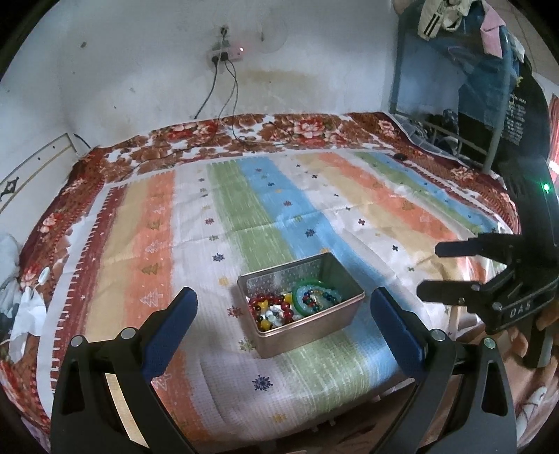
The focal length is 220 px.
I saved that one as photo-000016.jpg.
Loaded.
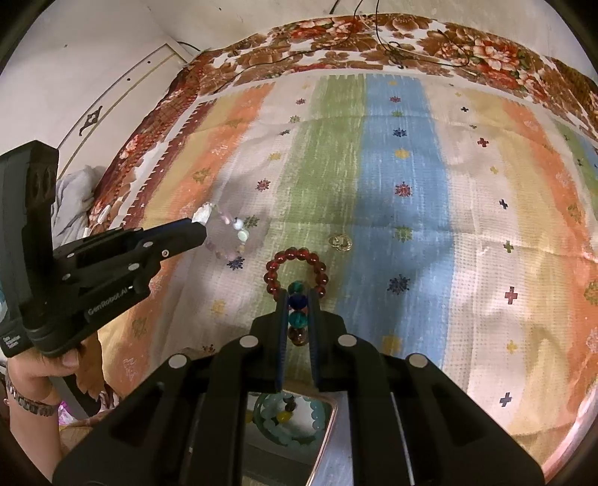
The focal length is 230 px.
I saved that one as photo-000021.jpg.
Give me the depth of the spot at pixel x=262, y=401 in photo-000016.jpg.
19.0 cm
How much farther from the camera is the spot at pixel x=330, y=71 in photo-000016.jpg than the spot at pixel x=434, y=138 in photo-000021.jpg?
74.3 cm
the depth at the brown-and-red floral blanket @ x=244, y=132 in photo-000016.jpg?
96.5 cm
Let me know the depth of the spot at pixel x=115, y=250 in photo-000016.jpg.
36.3 cm
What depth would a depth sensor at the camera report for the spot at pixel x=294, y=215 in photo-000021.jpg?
28.2 cm
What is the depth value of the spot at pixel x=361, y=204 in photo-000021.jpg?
26.3 cm
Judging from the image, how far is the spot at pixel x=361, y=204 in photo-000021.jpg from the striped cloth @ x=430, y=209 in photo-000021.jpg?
8.3 cm
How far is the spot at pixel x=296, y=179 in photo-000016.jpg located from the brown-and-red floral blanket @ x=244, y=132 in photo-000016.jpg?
52.0 cm
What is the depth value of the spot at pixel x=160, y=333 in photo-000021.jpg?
24.8 cm
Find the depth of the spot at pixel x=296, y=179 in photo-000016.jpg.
63.3 cm
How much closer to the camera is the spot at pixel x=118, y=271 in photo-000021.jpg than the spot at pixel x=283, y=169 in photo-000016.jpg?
59.9 cm
